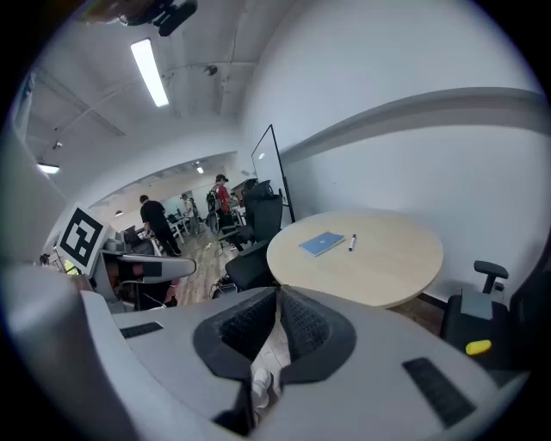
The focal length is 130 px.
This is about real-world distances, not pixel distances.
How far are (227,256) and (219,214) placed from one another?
873 millimetres

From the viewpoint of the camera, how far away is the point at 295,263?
606mm

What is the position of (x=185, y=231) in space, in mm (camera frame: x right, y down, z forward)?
(-3726, 419, 4670)

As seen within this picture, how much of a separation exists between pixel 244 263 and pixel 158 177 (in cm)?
503.3

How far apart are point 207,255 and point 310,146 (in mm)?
3056

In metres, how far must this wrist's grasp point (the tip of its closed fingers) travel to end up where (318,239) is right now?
0.70

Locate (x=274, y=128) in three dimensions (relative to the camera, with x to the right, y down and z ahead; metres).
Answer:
(-0.042, -1.415, 1.753)

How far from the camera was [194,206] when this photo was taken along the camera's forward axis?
4.49 metres

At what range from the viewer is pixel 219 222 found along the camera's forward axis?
247.2 centimetres

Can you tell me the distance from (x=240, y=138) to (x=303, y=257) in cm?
368.0

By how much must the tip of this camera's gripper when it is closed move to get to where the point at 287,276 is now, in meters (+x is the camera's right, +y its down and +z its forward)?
(0.054, 0.184, 0.419)

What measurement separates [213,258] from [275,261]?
243.3 centimetres

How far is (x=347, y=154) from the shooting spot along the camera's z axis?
42.53 inches

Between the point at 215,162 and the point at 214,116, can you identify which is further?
the point at 215,162

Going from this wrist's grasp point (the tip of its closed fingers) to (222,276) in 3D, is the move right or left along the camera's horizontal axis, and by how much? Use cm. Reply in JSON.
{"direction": "left", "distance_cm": 89.5}

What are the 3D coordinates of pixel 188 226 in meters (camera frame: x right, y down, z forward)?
(-3.543, 0.238, 4.610)

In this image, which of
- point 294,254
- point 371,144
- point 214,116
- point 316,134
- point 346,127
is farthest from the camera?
point 214,116

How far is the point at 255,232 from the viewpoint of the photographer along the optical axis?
1.53m

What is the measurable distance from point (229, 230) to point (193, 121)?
10.428ft

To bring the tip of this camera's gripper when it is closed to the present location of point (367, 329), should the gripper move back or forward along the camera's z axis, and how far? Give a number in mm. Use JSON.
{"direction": "back", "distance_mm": 63}

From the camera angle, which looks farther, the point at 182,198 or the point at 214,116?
the point at 182,198

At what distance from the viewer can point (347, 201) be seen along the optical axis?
4.194 ft

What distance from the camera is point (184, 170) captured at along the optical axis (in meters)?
4.16

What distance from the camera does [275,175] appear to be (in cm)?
161.2

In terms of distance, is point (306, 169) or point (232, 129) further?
point (232, 129)

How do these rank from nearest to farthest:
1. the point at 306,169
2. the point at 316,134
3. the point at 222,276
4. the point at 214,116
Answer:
the point at 316,134, the point at 306,169, the point at 222,276, the point at 214,116

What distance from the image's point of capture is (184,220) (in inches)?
175.58
